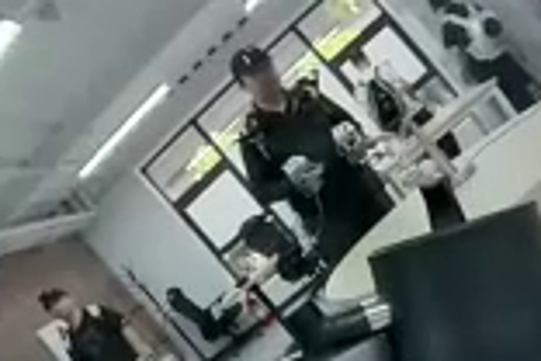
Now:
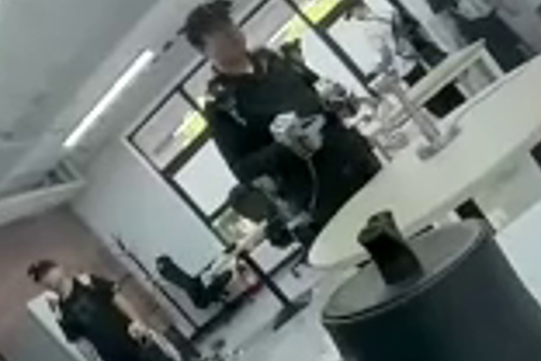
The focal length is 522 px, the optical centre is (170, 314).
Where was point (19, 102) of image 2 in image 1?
[36, 131]
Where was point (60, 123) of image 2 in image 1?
[75, 153]
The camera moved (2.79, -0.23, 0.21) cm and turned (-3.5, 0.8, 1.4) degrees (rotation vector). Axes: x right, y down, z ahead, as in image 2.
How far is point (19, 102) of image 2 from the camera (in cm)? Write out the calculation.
Match in image 1: (36, 131)
Lens distortion: too large to triangulate
Depth by eye ≈ 406.0 cm
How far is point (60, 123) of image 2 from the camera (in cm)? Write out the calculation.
Match in image 1: (75, 153)
Lens distortion: too large to triangulate
Depth by eye ≈ 456.1 cm
